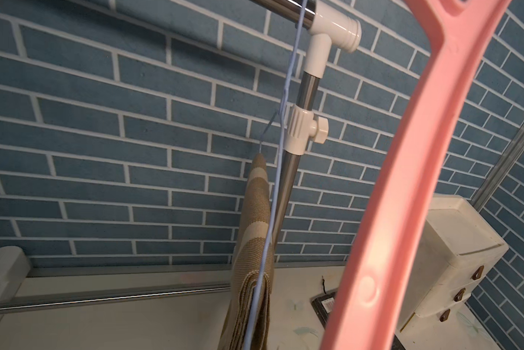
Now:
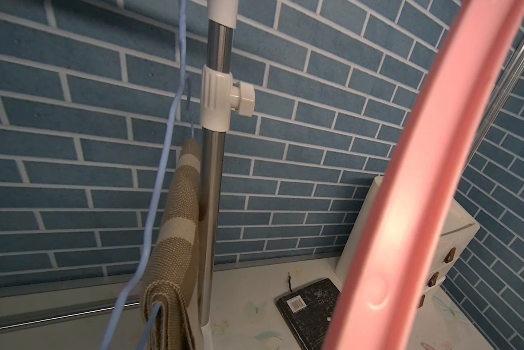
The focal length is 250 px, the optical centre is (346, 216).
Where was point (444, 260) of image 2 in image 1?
[472, 277]
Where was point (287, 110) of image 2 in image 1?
[336, 131]
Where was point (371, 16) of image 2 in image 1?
[418, 53]
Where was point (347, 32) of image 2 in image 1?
[395, 66]
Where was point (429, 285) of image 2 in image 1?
[455, 299]
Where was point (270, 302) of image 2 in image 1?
[306, 301]
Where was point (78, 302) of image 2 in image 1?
[152, 284]
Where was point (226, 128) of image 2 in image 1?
[302, 152]
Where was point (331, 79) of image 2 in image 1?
[377, 106]
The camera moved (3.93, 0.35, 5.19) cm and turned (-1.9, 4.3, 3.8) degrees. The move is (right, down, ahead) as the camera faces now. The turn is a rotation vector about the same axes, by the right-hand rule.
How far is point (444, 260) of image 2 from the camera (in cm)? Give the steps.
Match in image 1: (472, 277)
Lens distortion: small
With the camera's turn undone = (472, 277) rotated by (1.9, -4.3, -3.8) degrees = (452, 259)
Shift in x = 452 − 444 = 8 px, too small to triangulate
Depth by eye ≈ 60.3 cm
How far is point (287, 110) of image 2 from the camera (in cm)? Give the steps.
Match in image 1: (336, 131)
Lens distortion: small, but non-square pixels can throw off triangulation
Depth by eye ≈ 47.7 cm
